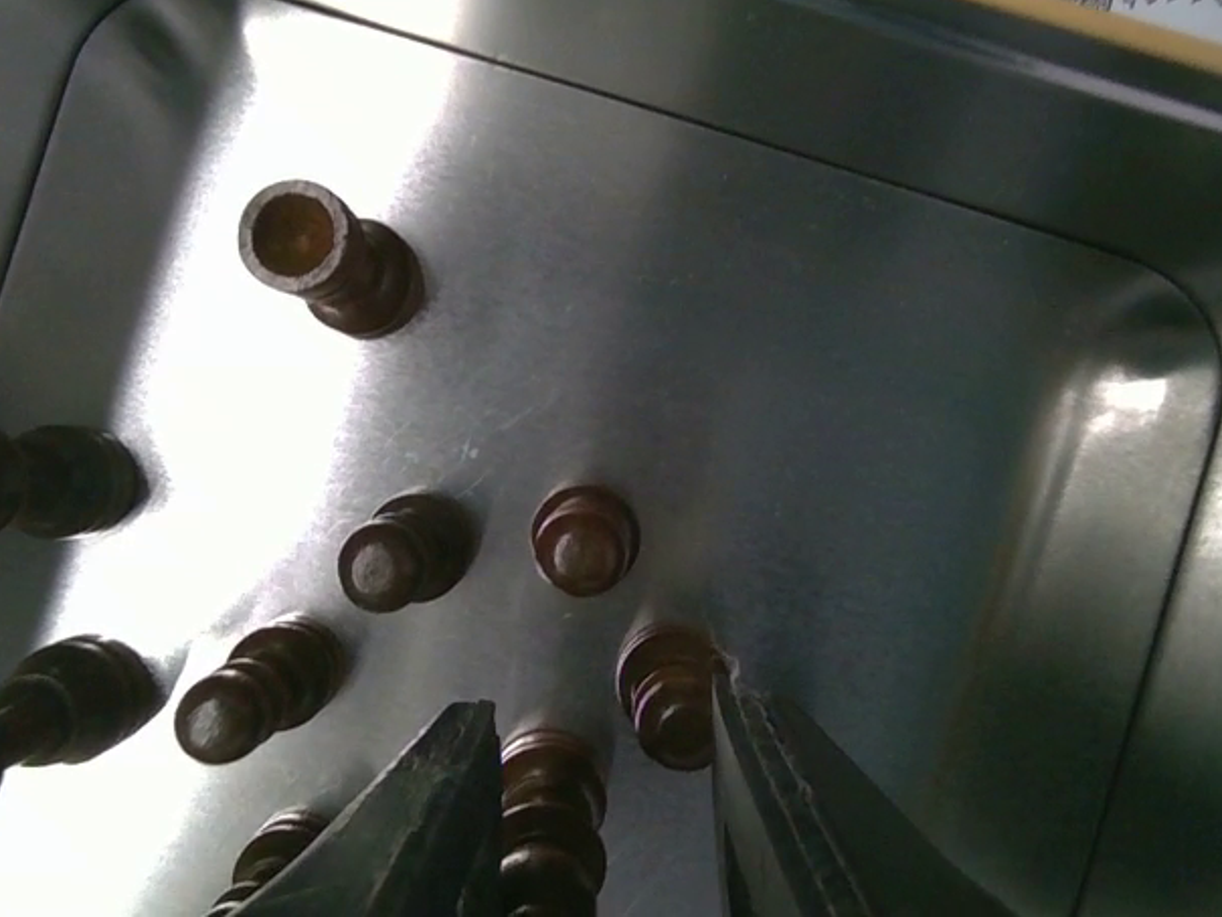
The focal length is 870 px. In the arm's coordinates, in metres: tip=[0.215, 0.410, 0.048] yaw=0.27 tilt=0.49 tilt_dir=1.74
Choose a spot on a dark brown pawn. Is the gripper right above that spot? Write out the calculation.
Dark brown pawn: pixel (262, 695)
Spot straight below the gripper: (622, 714)
Offset right in the image ≈ -0.045 m
Offset up in the image ≈ 0.003 m
Image right, in the arm's axes = (cos(yaw), sin(yaw)) = (cos(0.27), sin(0.27)) = (0.964, 0.267)
Image up, in the arm's axes = (-sin(yaw), cos(yaw)) = (-0.267, 0.964)
Move = offset right * image right + offset up * image up = -0.045 * (0.964, 0.267) + 0.003 * (-0.267, 0.964) = (-0.044, -0.009) m
Target = tip + move = (0.215, 0.410) + (-0.044, -0.009) = (0.171, 0.401) m
Length of the move = sqrt((-0.044)^2 + (-0.009)^2) = 0.045 m
Lined up (within 0.02 m)? 0.045 >= 0.02, so no
